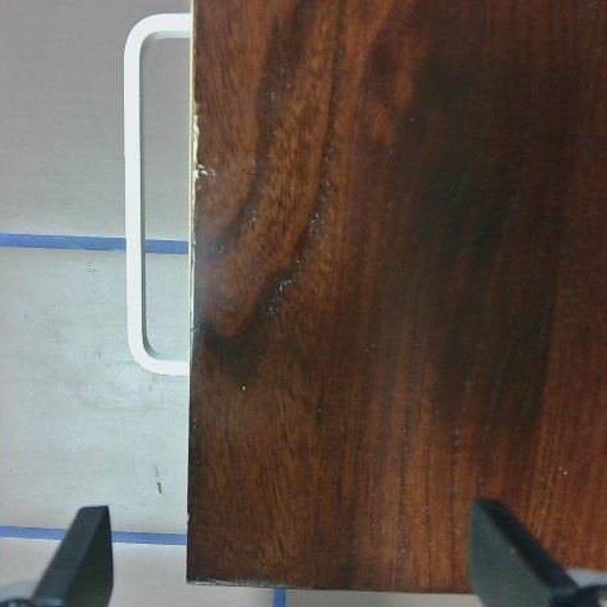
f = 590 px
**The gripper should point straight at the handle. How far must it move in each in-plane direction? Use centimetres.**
4.3 centimetres left, then 17.1 centimetres up.

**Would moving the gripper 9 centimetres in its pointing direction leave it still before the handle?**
Yes.

